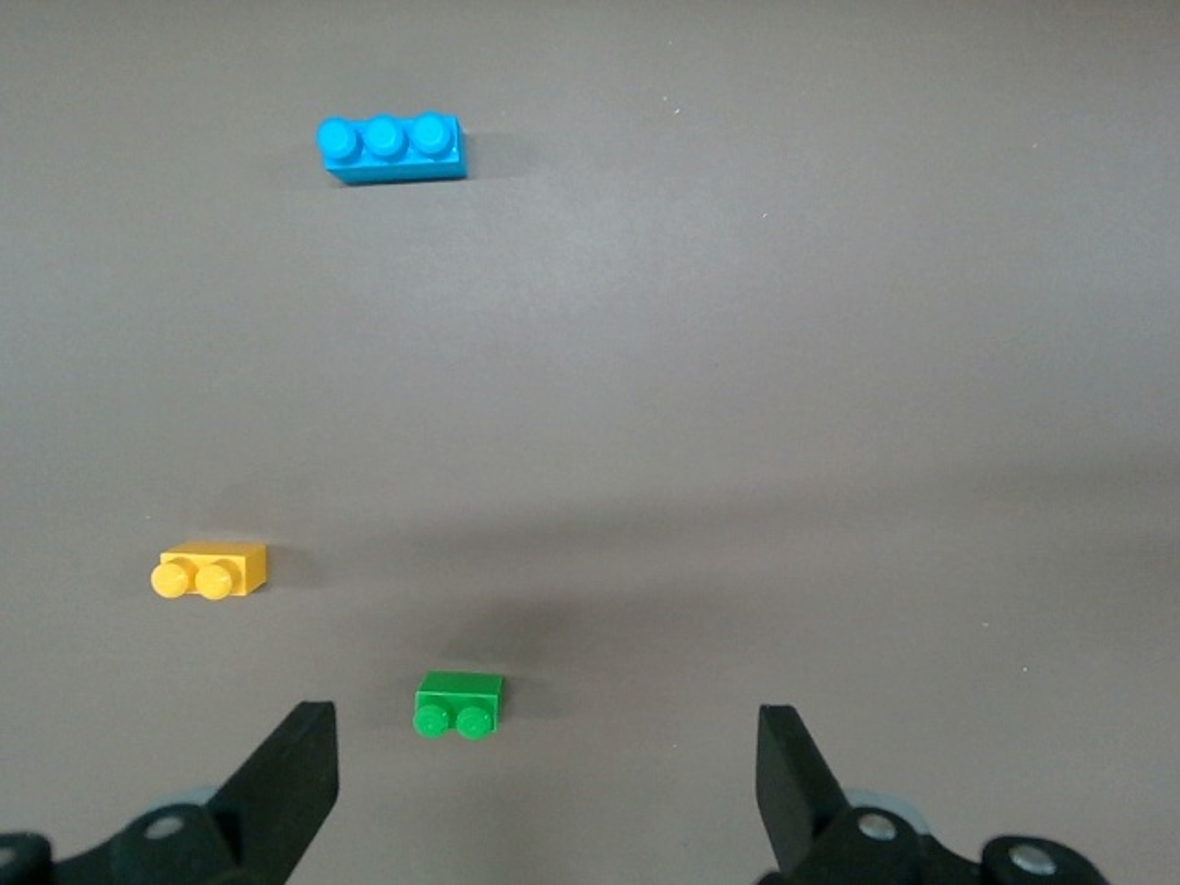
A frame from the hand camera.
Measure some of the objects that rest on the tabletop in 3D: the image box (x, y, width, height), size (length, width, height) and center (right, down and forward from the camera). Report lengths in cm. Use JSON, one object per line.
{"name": "blue toy brick", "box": [317, 111, 149, 73], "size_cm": [9.5, 3.6, 5.3], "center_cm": [-13.5, -20.4, 50.8]}
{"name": "yellow toy brick", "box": [151, 542, 116, 57], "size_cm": [6.4, 3.2, 5.3], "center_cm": [-28.4, 9.5, 54.0]}
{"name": "green toy brick", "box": [415, 671, 88, 70], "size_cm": [6.3, 3.1, 5.4], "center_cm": [-10.1, 20.3, 55.6]}

